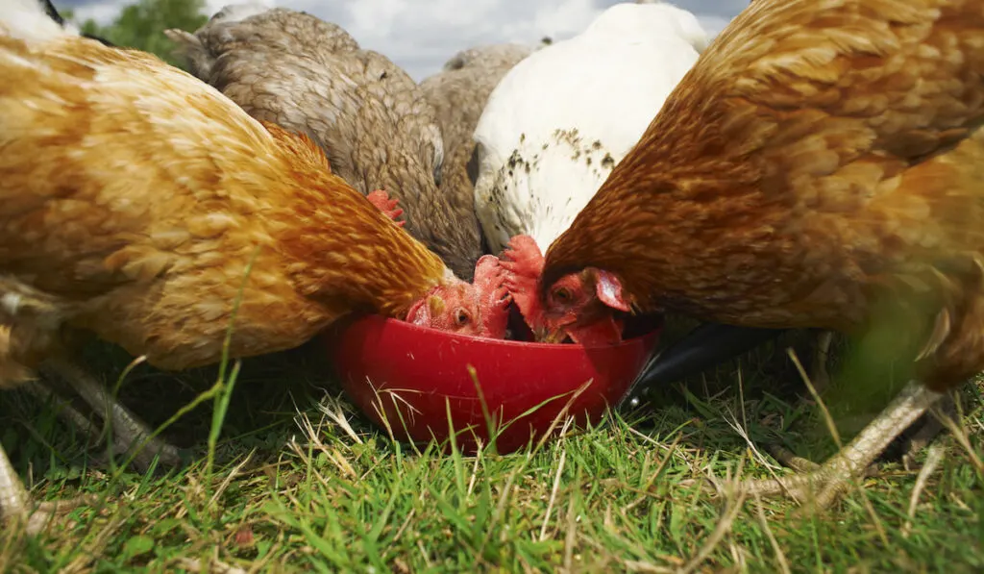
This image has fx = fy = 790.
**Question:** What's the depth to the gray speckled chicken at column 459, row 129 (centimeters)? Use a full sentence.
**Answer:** In camera coordinates, the gray speckled chicken at column 459, row 129 has a depth of 83.7 centimetres.

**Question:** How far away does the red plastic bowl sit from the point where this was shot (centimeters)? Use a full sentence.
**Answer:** In this image, the depth of the red plastic bowl is roughly 43.9 centimetres.

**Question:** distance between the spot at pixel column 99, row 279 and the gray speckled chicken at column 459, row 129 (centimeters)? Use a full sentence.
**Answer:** As the crow flies, the spot at pixel column 99, row 279 to the gray speckled chicken at column 459, row 129 is 48.6 centimetres.

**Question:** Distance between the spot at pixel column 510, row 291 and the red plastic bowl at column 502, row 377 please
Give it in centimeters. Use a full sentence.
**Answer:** The real-world distance between the spot at pixel column 510, row 291 and the red plastic bowl at column 502, row 377 is approximately 9.6 centimetres.

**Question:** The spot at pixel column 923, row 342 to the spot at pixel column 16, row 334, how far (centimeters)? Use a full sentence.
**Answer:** Taking depth into account, the spot at pixel column 923, row 342 and the spot at pixel column 16, row 334 are 48.0 centimetres apart.

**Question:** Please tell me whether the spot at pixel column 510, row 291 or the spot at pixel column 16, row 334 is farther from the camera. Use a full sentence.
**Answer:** Of the spot at pixel column 510, row 291 and the spot at pixel column 16, row 334, the more distant from the viewpoint is the spot at pixel column 510, row 291.

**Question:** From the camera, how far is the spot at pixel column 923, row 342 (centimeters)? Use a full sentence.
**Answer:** The distance from the camera to the spot at pixel column 923, row 342 is 42.0 centimetres.

